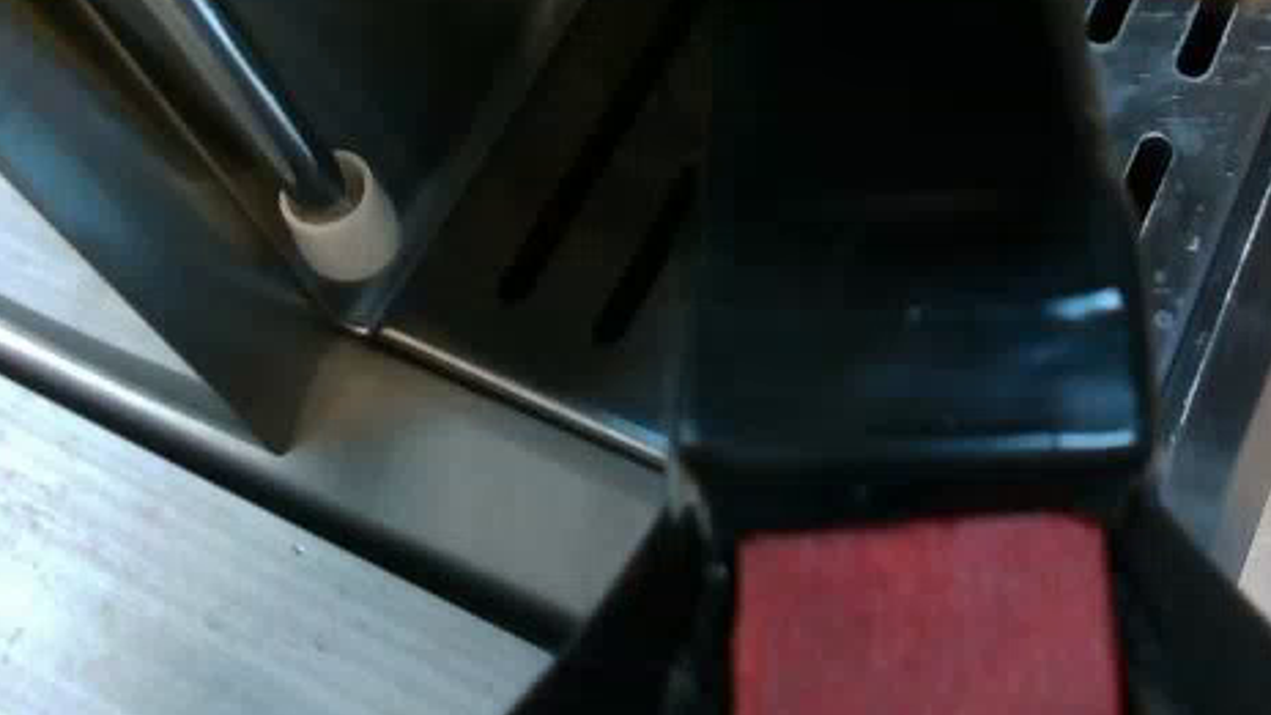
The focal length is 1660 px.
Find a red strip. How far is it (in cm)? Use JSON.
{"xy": [927, 664], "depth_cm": 8.4}
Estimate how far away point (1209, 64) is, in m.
0.271
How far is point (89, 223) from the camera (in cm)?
18.5
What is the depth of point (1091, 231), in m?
0.091
